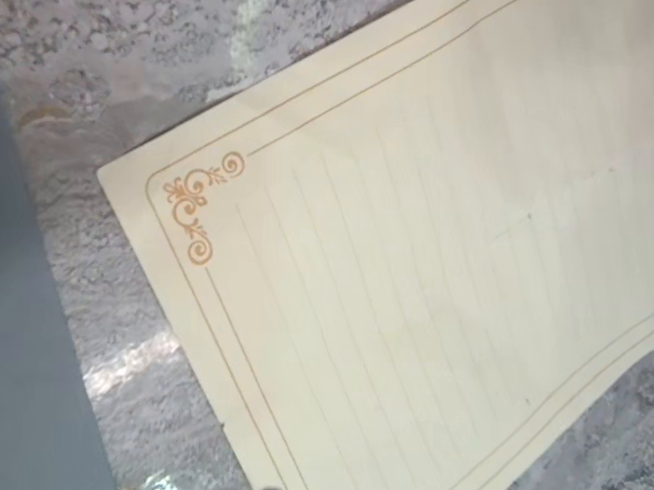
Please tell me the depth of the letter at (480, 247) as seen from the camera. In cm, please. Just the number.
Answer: 19.0
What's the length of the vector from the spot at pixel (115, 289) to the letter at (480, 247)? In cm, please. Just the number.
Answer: 10.5
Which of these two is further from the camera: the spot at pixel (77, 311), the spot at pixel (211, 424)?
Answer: spot at pixel (211, 424)
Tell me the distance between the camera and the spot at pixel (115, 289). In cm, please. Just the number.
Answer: 14.0
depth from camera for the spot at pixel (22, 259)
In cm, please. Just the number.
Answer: 12.8
